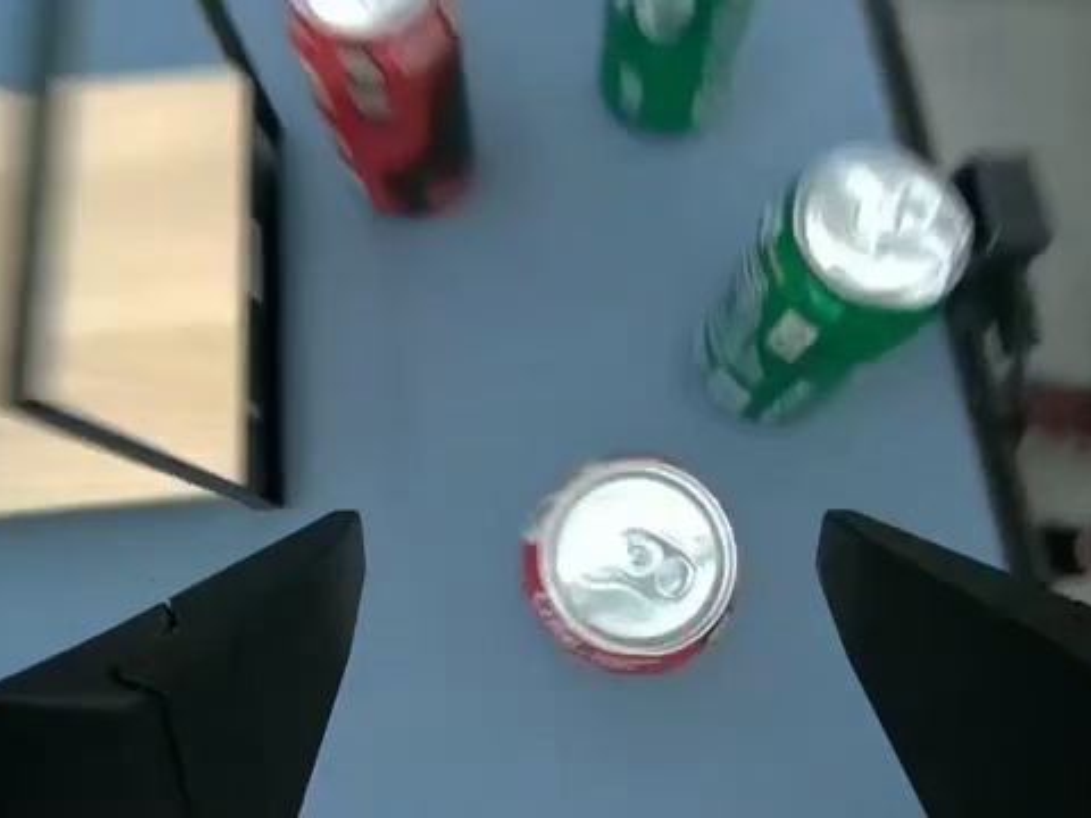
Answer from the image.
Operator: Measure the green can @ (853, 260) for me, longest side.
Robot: 4.8 in
